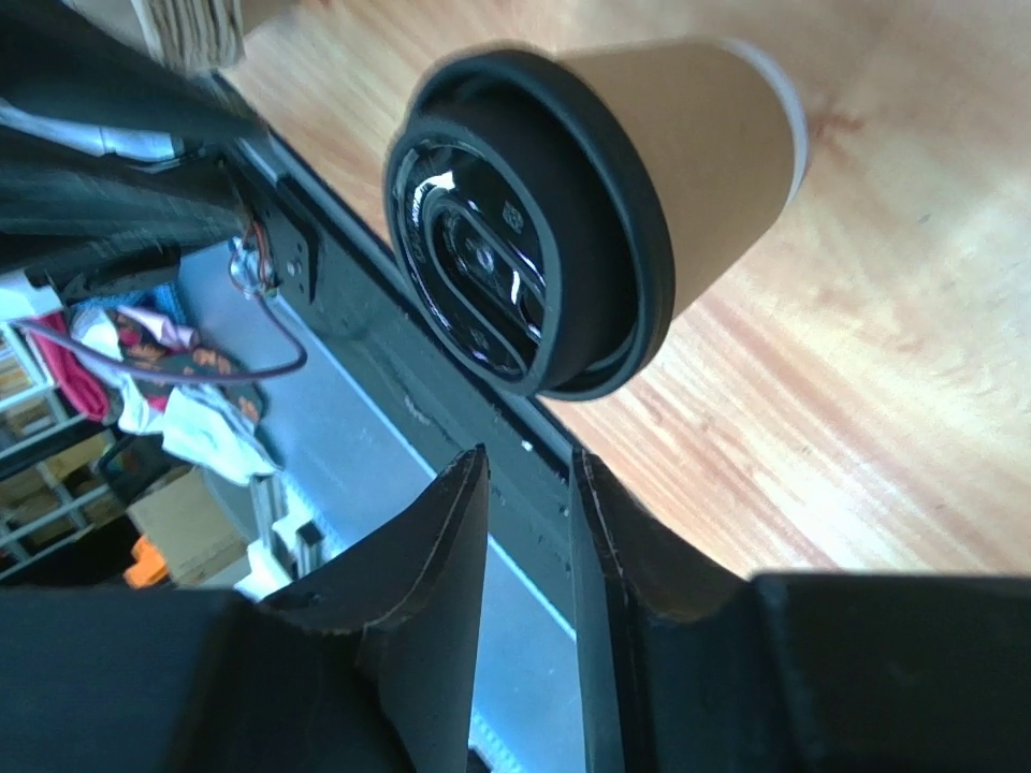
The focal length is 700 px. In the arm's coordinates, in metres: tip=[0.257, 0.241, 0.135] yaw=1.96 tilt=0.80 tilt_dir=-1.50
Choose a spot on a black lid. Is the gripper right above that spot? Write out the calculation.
Black lid: at (529, 234)
Spot straight below the gripper: (804, 263)
Offset right in the image ≈ -0.018 m
Offset up in the image ≈ 0.041 m
Image right, in the arm's axes = (cos(yaw), sin(yaw)) = (cos(1.96), sin(1.96)) = (-0.379, 0.925)
Image up, in the arm's axes = (-sin(yaw), cos(yaw)) = (-0.925, -0.379)
Move = offset right × image right + offset up × image up = -0.018 × (-0.379, 0.925) + 0.041 × (-0.925, -0.379) = (-0.031, -0.032) m
Target = tip + move = (0.257, 0.241) + (-0.031, -0.032) = (0.226, 0.209) m
Length of the move = √((-0.031)² + (-0.032)²) = 0.045 m
Lined up (within 0.02 m)? 0.045 ≥ 0.02, so no
